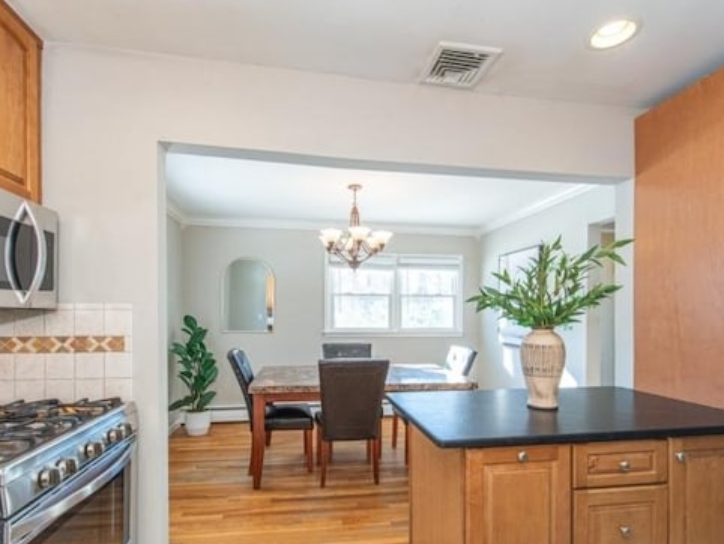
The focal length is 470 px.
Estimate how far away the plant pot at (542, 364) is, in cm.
193.1
